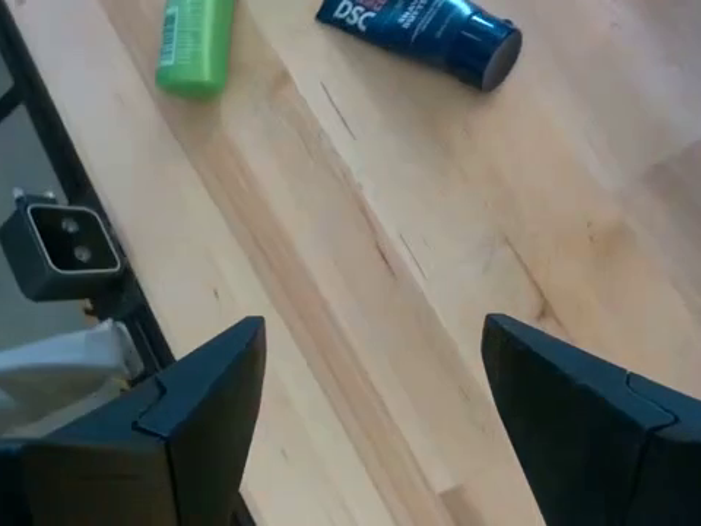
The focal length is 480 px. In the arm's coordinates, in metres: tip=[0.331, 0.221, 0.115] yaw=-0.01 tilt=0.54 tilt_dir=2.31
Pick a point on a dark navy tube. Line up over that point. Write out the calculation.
Dark navy tube: pixel (440, 31)
Going straight down, the gripper lands at: (462, 308)
Offset right in the picture ≈ -0.005 m
Offset up in the picture ≈ 0.123 m
Picture right, in the arm's axes = (cos(yaw), sin(yaw)) = (cos(-0.01), sin(-0.01)) = (1.000, -0.010)
Picture up, in the arm's axes = (-sin(yaw), cos(yaw)) = (0.010, 1.000)
Move = offset right · picture right + offset up · picture up = -0.005 · (1.000, -0.010) + 0.123 · (0.010, 1.000) = (-0.004, 0.123) m
New position = tip + move = (0.331, 0.221) + (-0.004, 0.123) = (0.327, 0.344) m
Length of the move = √((-0.004)² + 0.123²) = 0.123 m
Lined up before moving (within 0.02 m)? 0.123 ≥ 0.02, so no
